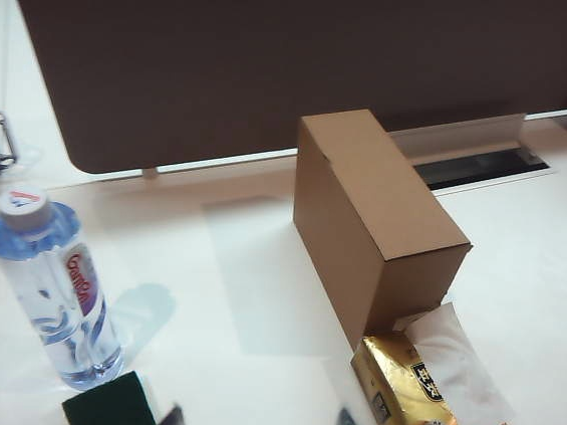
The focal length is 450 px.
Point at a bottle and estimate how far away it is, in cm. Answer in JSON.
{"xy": [36, 240], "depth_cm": 32.3}
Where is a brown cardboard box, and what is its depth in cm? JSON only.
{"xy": [386, 248], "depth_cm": 40.9}
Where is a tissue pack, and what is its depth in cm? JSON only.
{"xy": [417, 421], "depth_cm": 42.1}
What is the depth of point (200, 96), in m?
0.63
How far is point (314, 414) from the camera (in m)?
0.47
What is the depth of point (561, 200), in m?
0.78
